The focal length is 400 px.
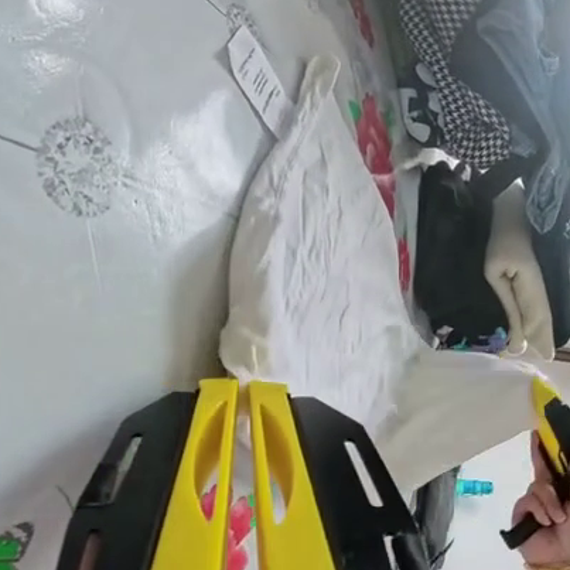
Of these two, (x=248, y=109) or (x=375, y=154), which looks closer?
(x=248, y=109)

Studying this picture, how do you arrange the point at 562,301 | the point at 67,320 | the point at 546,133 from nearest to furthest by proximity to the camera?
1. the point at 67,320
2. the point at 546,133
3. the point at 562,301

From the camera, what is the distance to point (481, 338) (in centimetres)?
63.0

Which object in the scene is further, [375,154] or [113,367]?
[375,154]

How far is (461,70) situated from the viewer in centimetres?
41.2

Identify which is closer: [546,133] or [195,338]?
[195,338]

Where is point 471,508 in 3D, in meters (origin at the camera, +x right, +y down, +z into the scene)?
(0.978, 1.066, 1.672)

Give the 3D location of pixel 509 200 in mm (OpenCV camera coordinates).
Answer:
(367, -154, 607)

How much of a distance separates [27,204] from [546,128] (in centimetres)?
49.7

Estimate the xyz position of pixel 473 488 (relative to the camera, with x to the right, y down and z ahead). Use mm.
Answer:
(947, 937, 1650)

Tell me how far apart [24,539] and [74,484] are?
25 mm

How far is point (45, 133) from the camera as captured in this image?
10.6 cm

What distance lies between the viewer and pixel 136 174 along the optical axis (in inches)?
5.44

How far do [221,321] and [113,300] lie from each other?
6.3cm

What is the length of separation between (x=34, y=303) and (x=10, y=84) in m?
0.066

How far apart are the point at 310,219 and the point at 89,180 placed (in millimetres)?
159

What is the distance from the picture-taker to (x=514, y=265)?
1.905ft

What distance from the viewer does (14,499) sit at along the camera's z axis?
0.280 ft

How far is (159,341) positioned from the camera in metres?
0.145

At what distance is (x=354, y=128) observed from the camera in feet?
1.153

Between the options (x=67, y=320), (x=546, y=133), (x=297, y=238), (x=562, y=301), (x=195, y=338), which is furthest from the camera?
(x=562, y=301)

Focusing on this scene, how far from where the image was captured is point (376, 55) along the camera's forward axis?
440mm

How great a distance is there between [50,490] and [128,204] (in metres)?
0.099
